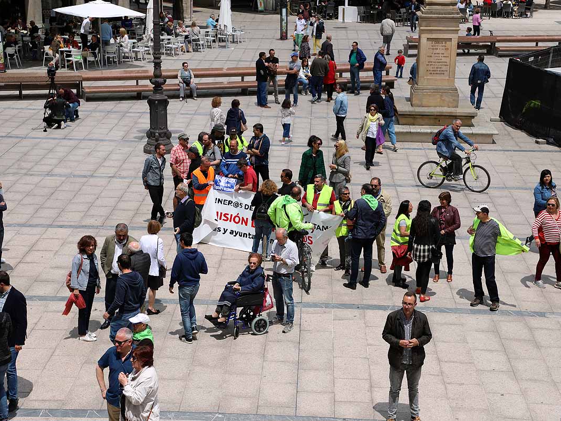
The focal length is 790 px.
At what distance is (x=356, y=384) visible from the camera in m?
9.41

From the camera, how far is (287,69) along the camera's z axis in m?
25.2

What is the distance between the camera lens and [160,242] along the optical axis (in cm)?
1057

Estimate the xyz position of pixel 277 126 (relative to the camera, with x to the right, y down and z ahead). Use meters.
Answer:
(-0.09, -2.30, 21.69)

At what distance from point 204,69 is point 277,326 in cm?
1733

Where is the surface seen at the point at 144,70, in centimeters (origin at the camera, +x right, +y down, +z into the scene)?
(-451, -461, 2610)

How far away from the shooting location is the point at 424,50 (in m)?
20.5

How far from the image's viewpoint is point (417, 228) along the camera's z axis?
37.1 ft

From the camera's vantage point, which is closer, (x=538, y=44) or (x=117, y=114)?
(x=117, y=114)

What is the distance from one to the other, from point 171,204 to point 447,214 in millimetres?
5944

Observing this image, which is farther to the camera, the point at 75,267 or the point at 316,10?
the point at 316,10

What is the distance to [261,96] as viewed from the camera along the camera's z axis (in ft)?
79.0

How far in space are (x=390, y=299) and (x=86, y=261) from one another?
4.59 metres

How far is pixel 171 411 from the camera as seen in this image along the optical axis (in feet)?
28.8

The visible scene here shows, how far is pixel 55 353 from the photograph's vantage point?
33.0ft

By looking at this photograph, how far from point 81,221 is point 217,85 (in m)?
11.8

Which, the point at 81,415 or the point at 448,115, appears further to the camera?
the point at 448,115

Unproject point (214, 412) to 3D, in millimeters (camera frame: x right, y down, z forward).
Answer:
(-730, 2244, 8782)

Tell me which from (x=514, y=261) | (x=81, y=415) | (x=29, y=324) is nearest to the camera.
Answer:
(x=81, y=415)

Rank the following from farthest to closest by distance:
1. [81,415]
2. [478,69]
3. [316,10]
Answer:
[316,10]
[478,69]
[81,415]

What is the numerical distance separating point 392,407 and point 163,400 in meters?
2.59

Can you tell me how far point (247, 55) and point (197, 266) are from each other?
24.7m

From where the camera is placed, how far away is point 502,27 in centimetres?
4374
